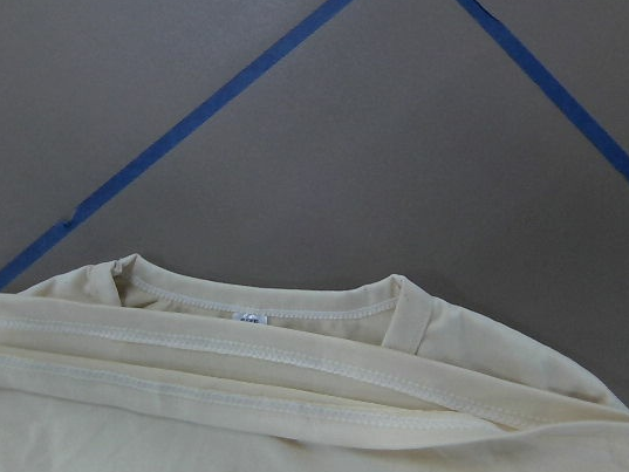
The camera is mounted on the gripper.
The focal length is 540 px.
- distance from the spot at pixel <223, 313> to the spot at pixel <102, 171> (cm): 11.3
- the spot at pixel <162, 313> range from camera (cm): 30.3
- depth of the spot at pixel <223, 313> (cm): 30.7
- dist the spot at pixel <328, 190> to the spot at pixel <162, 313> (cm): 11.6
- straight-line distance the spot at pixel <391, 161> to the spot at pixel <55, 28> (cm): 22.6
- depth at the spot at pixel <328, 190> (cm): 30.9
